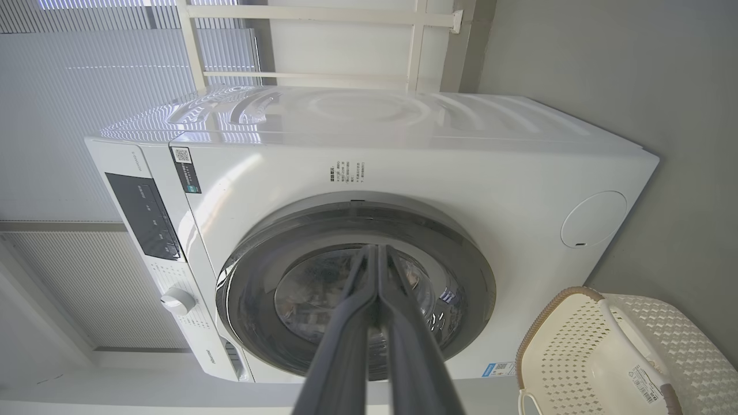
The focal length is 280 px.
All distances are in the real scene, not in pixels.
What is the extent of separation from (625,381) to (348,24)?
110.0cm

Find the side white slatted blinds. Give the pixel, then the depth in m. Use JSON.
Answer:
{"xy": [86, 75], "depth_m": 0.877}

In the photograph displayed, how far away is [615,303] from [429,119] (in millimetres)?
336

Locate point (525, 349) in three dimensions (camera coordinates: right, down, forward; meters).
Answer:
(0.276, 0.250, 0.486)

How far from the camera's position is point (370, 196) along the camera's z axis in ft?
1.163

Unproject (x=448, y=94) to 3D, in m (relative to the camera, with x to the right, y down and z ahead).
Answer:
(0.165, -0.232, 0.575)

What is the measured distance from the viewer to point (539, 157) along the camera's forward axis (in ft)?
1.144

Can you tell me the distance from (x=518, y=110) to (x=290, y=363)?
62.8 centimetres

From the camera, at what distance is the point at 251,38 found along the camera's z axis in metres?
0.891

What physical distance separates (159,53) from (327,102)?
0.769 meters

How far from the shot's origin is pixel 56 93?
0.894 metres

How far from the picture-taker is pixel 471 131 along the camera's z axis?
38.6 centimetres

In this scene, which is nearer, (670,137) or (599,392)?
(670,137)

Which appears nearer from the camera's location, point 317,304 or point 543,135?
point 543,135

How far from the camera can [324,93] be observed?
54.9 centimetres

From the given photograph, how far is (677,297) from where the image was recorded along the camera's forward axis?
13.75 inches

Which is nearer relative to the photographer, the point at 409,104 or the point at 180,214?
the point at 180,214

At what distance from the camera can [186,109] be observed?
432 mm
